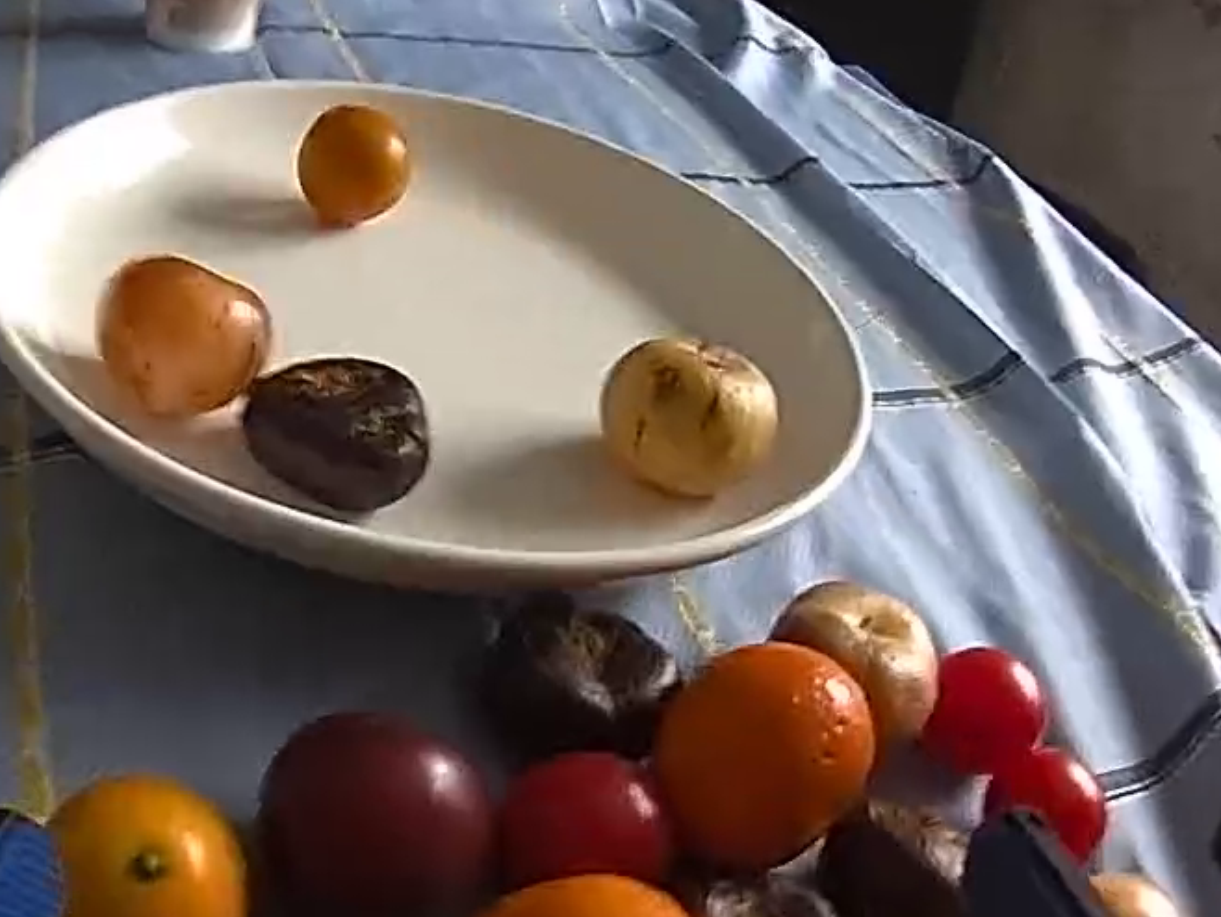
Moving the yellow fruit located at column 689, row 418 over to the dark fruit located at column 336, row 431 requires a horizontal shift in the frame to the left.
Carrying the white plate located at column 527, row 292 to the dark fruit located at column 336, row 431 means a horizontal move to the left in the frame.
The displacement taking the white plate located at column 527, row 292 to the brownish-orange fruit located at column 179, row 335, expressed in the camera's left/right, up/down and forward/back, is 82 mm left, 32 mm down and 119 mm back.
